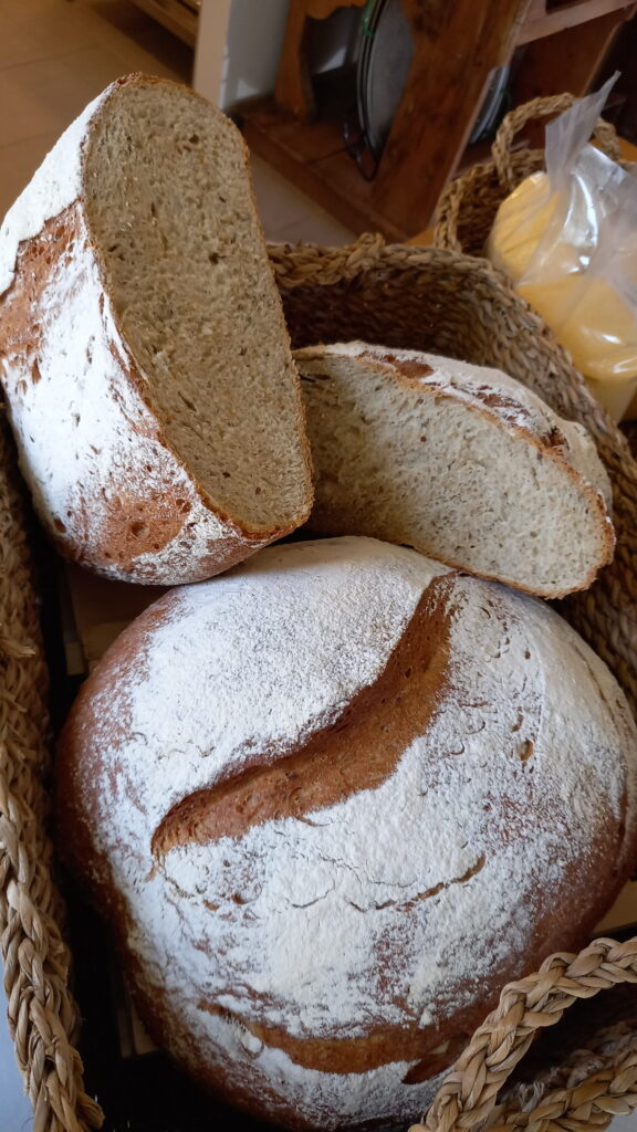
**Question:** So how far away from us is the crusty bread loaf seen at <455, 467> in this picture?
a: 28.5 cm b: 60.7 cm c: 13.4 cm
**Answer:** b

**Question:** How far apart are the point at <502, 181> and the crusty bread loaf seen at <455, 467> in real space, point to point?
a: 34.4 cm b: 7.5 cm c: 73.8 cm d: 16.0 cm
**Answer:** a

**Question:** Checking: how far is the point at <312, 304> from my camera right now?
a: 40.6 cm b: 23.4 cm c: 70.5 cm
**Answer:** c

**Question:** Compute the depth of the point at <240, 470> in camera coordinates.
a: 568.9 cm b: 120.9 cm c: 262.3 cm d: 55.8 cm
**Answer:** d

**Question:** If I'm looking through this camera, how far away is the point at <170, 272>?
a: 112.3 cm b: 56.0 cm c: 13.9 cm d: 27.9 cm
**Answer:** b

**Question:** Checking: how far is the point at <502, 181> from my camera right now?
a: 122.2 cm b: 84.7 cm
**Answer:** b

**Question:** I'd like to know the distance between the point at <312, 304> and the point at <170, 272>.
a: 22.9 cm b: 16.2 cm
**Answer:** b

